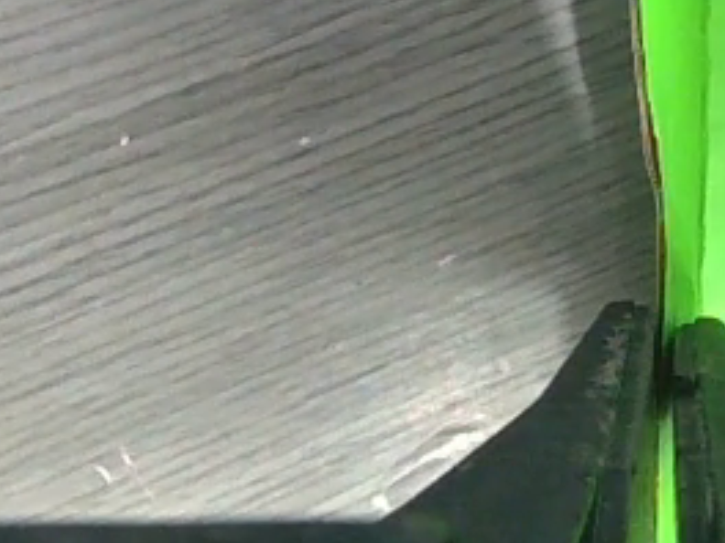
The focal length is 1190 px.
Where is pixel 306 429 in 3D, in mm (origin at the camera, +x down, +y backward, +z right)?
(19, -155, -6)

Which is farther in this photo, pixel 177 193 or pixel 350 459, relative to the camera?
pixel 350 459

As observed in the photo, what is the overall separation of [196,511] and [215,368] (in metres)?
0.021

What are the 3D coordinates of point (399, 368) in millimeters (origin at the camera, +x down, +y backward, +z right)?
(12, -152, 5)

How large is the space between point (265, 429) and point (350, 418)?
10 millimetres

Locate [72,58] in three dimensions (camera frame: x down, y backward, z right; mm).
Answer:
(-21, -125, -27)

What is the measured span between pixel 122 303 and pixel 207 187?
0.016m

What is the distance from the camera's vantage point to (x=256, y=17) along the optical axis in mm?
126

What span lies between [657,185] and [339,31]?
40 mm

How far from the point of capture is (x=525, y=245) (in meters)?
0.147

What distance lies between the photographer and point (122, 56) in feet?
0.414

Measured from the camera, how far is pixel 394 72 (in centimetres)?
13.2

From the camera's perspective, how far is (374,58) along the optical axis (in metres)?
0.131

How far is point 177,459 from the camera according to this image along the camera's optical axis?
153 millimetres

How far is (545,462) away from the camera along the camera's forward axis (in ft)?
0.299

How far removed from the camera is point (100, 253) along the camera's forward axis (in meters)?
0.137

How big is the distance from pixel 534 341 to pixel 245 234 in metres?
0.040

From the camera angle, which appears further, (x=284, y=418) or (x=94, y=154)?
(x=284, y=418)

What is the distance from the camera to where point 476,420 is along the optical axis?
0.159 meters

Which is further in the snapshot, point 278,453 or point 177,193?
point 278,453

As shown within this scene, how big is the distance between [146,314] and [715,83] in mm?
71
